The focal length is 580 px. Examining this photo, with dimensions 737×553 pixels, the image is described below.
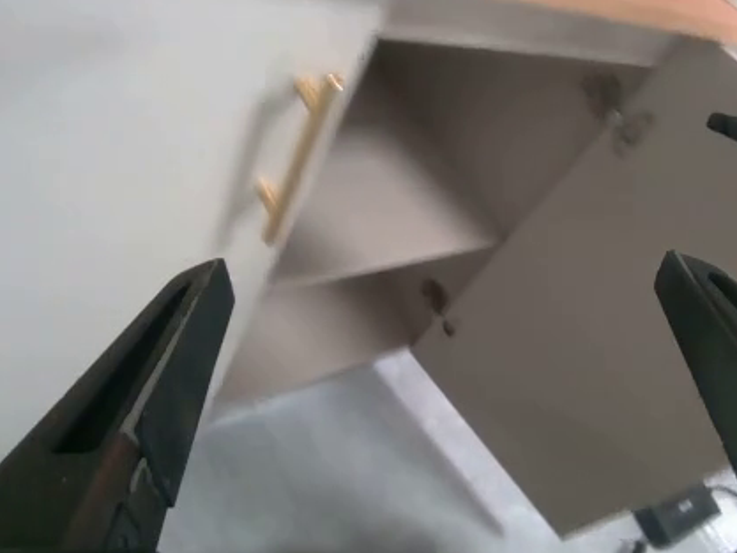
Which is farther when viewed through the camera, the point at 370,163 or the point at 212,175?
the point at 370,163

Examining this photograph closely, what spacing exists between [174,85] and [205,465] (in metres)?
0.694

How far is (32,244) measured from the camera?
0.340 meters

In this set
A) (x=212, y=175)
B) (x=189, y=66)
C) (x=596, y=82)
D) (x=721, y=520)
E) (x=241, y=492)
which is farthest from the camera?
(x=721, y=520)

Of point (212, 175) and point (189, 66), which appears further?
point (212, 175)

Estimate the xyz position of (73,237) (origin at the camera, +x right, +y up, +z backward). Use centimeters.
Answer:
(-17.4, 2.3, -35.1)

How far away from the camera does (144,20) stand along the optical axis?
0.253 metres

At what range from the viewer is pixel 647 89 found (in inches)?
23.63

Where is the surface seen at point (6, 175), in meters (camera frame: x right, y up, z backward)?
(-0.174, 0.048, -0.289)

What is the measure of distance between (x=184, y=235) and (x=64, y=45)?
6.81 inches

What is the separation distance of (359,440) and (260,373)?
24.1 centimetres

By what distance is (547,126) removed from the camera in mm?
706

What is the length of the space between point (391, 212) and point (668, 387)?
40.3 cm

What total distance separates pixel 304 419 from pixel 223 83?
0.735 meters

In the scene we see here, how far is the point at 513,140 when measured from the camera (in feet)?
2.468

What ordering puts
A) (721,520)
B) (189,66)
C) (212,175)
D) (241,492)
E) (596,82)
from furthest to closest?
(721,520)
(241,492)
(596,82)
(212,175)
(189,66)

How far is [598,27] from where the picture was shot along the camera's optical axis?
45.6cm

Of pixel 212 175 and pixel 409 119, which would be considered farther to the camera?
pixel 409 119

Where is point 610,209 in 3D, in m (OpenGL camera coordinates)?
(0.283, 0.079, -0.661)

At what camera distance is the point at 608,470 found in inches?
30.01

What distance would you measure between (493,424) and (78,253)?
688 mm

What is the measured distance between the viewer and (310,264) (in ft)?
2.081

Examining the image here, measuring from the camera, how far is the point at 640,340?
678 millimetres
